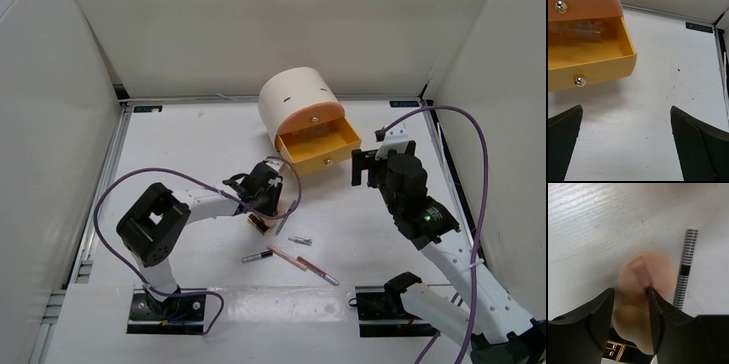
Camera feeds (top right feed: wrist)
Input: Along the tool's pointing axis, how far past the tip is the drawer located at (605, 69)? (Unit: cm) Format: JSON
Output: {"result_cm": 12.7}
